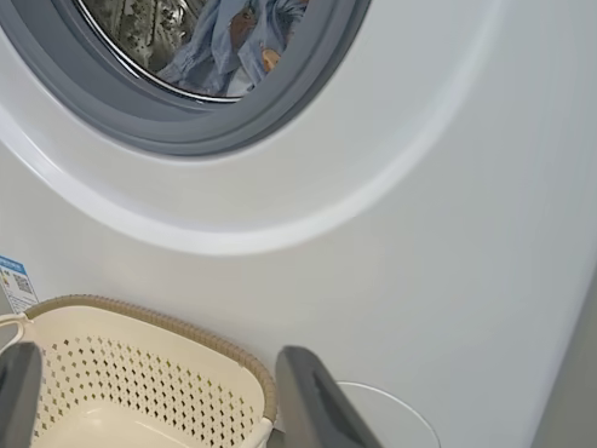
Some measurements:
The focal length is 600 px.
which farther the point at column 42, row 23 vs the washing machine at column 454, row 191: The point at column 42, row 23.
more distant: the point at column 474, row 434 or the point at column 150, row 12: The point at column 150, row 12.
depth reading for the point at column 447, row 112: 33.7 cm.
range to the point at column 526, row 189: 33.7 cm.
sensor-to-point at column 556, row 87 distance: 30.6 cm.
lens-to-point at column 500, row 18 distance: 30.2 cm.
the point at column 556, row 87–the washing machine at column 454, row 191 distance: 7.2 cm.
